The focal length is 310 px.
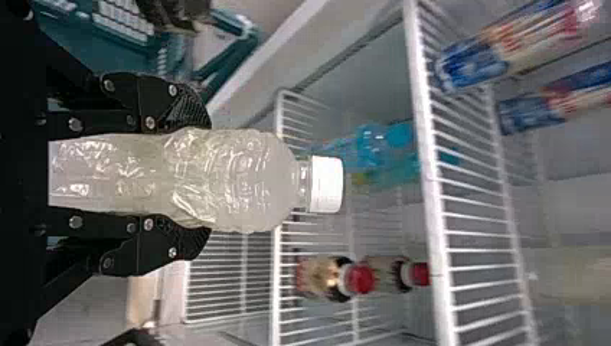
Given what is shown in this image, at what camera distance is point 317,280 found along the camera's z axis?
45.1 cm

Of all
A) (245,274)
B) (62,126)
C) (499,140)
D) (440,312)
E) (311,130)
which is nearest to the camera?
(62,126)

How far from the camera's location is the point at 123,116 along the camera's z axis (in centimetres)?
12.3

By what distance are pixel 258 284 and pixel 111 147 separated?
88.1cm

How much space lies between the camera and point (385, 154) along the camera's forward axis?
44.3 cm

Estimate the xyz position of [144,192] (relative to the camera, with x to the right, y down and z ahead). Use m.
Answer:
(-0.076, 0.010, 0.144)

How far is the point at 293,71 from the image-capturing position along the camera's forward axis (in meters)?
0.523

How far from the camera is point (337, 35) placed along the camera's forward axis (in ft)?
1.451

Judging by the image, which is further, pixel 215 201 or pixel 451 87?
pixel 451 87

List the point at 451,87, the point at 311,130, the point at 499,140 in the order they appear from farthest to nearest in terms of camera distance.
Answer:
the point at 311,130, the point at 499,140, the point at 451,87

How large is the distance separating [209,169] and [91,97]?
0.174 feet

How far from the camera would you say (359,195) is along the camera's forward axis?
28.40 inches

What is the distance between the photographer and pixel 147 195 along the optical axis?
14.4cm

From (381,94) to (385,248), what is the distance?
1.096 feet

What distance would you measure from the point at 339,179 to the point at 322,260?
329mm

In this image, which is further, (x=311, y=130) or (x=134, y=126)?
(x=311, y=130)

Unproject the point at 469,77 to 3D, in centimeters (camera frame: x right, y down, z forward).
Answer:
(16.1, -9.6, 31.6)

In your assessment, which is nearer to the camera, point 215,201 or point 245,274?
point 215,201

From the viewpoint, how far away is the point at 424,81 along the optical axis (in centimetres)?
32.1

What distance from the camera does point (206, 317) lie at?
832 millimetres

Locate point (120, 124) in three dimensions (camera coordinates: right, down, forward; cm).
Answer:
(-7.5, -1.9, 12.3)

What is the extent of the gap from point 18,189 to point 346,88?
1.765 feet

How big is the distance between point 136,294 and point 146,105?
0.833 metres
